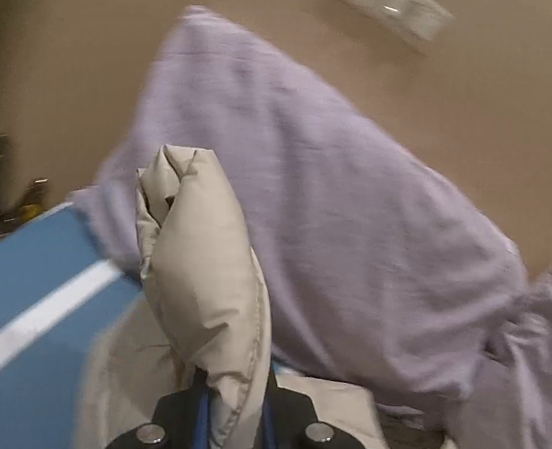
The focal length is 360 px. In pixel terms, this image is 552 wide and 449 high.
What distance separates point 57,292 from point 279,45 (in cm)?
45.5

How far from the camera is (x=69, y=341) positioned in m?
0.282

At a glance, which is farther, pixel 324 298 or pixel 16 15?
pixel 16 15

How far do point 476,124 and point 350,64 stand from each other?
0.686 ft

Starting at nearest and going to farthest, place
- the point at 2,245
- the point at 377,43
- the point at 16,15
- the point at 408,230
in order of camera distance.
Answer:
the point at 2,245 → the point at 408,230 → the point at 377,43 → the point at 16,15

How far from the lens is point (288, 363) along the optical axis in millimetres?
436

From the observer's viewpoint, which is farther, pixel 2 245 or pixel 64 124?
pixel 64 124

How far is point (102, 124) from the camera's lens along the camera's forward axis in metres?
0.591

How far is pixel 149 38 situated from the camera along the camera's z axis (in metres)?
0.528

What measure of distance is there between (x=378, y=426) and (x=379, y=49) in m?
0.533

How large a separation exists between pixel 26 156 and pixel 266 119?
0.594 m

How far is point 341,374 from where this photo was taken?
44.0cm

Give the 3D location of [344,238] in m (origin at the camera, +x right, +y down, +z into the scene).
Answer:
(0.078, 0.015, 0.400)

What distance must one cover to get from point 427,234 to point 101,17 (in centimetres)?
65.5

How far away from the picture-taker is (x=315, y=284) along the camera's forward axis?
0.404 metres

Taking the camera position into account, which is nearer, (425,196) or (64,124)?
(425,196)

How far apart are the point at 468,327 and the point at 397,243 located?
18.7 centimetres

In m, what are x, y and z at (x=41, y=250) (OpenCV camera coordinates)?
(-0.266, 0.021, 0.341)

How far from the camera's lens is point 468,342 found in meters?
0.462

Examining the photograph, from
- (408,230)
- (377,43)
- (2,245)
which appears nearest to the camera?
(2,245)

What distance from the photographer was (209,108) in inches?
16.08

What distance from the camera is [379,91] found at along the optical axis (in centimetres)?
49.0

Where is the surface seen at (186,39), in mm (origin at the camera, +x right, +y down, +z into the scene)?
(-116, -267, 444)
